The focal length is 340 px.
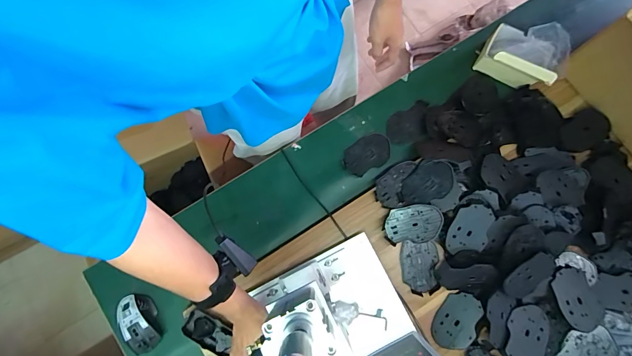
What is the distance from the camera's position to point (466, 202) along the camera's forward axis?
26.46 inches

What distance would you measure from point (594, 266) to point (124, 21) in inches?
33.80

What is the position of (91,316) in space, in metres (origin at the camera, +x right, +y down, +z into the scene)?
(-0.934, 0.575, 1.420)

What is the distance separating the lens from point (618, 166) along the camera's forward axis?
699 millimetres

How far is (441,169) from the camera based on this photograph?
696mm

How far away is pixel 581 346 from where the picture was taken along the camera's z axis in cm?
63.8

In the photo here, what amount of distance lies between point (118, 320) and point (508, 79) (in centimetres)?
97.3

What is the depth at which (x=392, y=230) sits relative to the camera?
0.68 m

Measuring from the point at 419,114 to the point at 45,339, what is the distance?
1.62m

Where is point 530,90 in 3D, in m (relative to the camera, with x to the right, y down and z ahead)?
(0.474, -0.193, 0.755)

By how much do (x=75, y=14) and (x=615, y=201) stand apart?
0.91 metres

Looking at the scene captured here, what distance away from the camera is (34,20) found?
7.74 inches

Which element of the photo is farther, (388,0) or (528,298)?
(528,298)

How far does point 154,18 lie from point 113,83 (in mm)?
59

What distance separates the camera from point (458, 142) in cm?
72.3

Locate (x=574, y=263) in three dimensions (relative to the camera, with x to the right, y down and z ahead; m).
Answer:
(0.516, 0.172, 0.682)

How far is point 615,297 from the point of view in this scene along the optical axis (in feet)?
2.18

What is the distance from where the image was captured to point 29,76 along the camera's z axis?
21.4cm

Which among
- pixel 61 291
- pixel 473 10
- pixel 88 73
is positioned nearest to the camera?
pixel 88 73

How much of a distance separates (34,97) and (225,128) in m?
0.33

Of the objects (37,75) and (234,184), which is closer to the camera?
(37,75)

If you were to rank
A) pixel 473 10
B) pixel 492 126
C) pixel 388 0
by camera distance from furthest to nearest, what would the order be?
1. pixel 473 10
2. pixel 492 126
3. pixel 388 0
